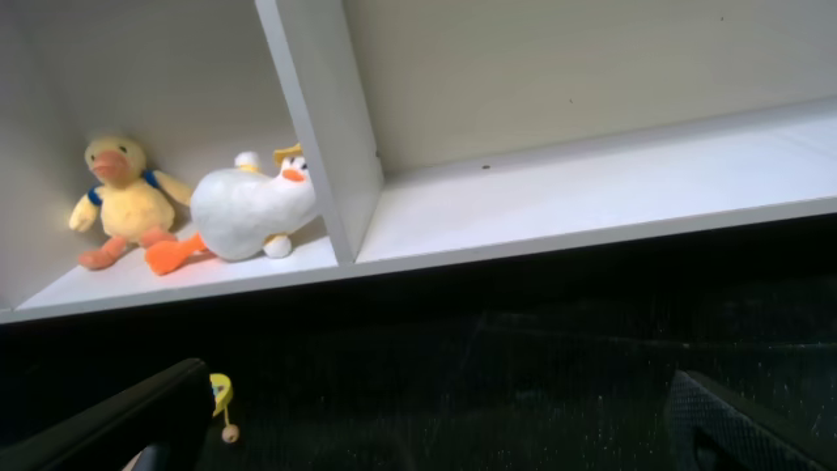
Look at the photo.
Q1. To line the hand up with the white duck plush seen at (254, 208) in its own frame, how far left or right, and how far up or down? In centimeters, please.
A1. Left by 13.3 centimeters and down by 6.3 centimeters.

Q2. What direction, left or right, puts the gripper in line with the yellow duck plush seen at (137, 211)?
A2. Left.

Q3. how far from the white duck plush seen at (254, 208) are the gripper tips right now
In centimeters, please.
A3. Around 28.1 centimeters.

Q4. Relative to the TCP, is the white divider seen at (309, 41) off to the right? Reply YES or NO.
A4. NO.

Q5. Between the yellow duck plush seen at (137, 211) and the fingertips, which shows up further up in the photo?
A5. The yellow duck plush seen at (137, 211).

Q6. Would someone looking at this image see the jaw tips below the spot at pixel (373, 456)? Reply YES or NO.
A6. NO.

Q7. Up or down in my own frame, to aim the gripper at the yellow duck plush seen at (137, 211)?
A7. Down.

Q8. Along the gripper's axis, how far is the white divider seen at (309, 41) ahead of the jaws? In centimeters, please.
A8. Around 25.5 centimeters.

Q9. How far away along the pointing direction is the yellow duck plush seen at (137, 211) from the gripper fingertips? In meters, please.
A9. Around 0.317 meters.

